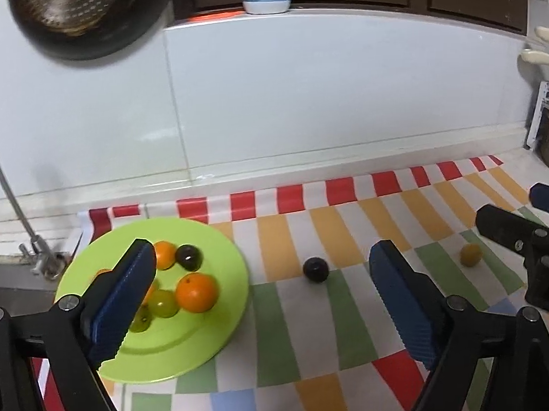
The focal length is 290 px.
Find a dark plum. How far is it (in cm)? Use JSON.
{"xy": [188, 257], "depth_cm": 29.5}
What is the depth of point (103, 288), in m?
0.076
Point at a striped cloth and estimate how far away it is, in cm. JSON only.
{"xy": [314, 374], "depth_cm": 19.8}
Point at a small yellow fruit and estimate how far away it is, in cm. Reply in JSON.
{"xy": [470, 255], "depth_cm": 26.1}
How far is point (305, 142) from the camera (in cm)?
40.0
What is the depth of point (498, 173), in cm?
41.1
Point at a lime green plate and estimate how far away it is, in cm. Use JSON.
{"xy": [190, 345], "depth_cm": 21.8}
